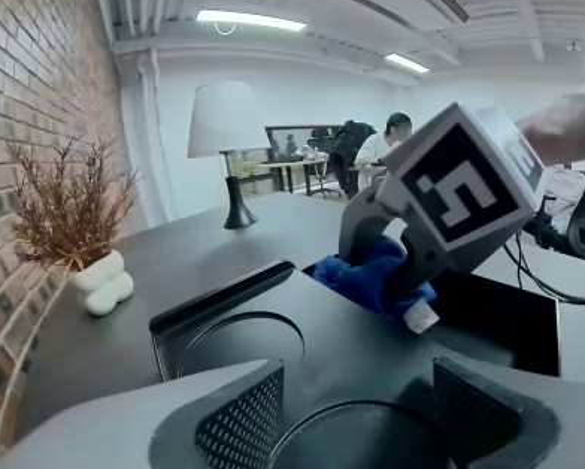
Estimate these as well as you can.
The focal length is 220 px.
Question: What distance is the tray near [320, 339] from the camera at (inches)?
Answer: 5.4

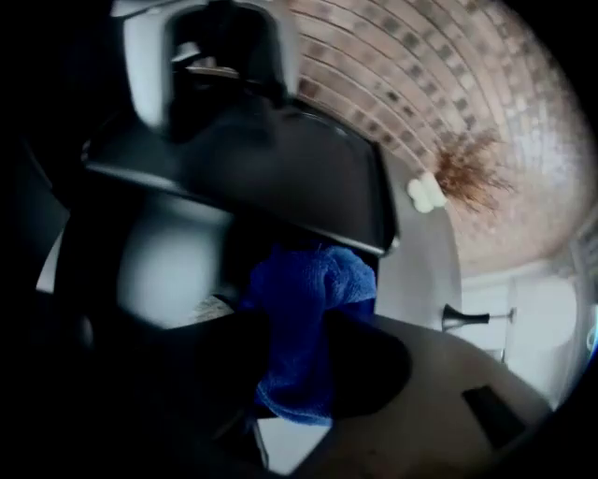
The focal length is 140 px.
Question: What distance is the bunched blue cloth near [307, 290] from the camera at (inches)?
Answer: 3.1

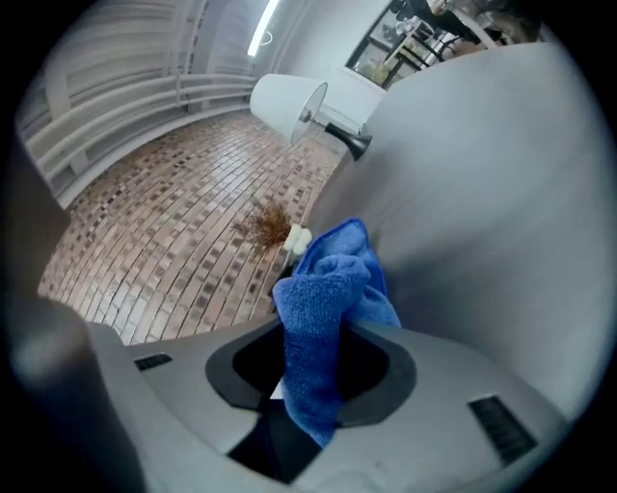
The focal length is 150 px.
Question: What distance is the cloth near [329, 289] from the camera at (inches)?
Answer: 3.4

